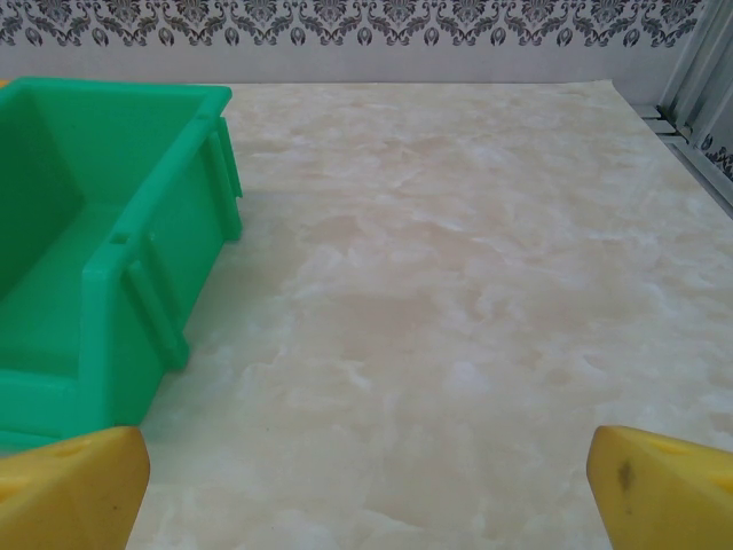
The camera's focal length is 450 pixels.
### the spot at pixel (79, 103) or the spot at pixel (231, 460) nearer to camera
The spot at pixel (231, 460)

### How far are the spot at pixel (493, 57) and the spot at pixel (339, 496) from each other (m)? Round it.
0.40 m

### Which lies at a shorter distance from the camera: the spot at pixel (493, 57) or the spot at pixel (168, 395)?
The spot at pixel (168, 395)

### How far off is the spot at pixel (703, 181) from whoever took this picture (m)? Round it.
0.35 m

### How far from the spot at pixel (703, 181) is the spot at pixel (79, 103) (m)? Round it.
0.44 m

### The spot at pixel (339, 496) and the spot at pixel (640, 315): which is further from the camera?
The spot at pixel (640, 315)

